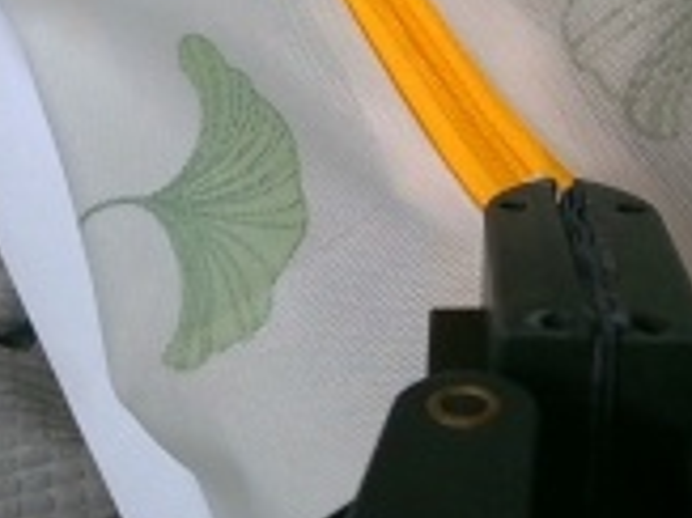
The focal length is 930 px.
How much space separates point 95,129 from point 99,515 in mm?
102

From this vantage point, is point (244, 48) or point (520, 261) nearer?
point (520, 261)

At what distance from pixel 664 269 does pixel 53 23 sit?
0.570 ft

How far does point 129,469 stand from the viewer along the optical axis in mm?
208

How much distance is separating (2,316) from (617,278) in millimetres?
245

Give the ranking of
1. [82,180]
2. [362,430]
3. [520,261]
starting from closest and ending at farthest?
[520,261] < [362,430] < [82,180]

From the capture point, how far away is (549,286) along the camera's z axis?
8.3cm

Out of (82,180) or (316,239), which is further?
(82,180)

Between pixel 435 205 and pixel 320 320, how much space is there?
0.03 m

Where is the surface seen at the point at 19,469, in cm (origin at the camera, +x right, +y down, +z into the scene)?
(-8.1, 5.3, 25.1)

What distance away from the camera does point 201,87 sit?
0.20 metres

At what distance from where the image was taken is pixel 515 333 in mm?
77

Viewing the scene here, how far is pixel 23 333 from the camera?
0.29 metres

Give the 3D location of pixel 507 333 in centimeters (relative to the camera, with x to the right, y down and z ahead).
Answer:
(1.4, 0.6, 7.7)

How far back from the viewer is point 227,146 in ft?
0.63

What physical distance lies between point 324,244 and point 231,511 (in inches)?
2.17

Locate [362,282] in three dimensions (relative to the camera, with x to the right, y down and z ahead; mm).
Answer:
(4, 4, 171)

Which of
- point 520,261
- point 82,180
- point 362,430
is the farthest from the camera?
point 82,180

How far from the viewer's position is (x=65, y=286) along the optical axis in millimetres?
223

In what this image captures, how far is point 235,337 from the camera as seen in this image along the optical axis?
0.19m

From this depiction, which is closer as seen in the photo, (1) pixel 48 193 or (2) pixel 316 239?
(2) pixel 316 239

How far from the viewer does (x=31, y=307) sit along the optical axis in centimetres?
22.6
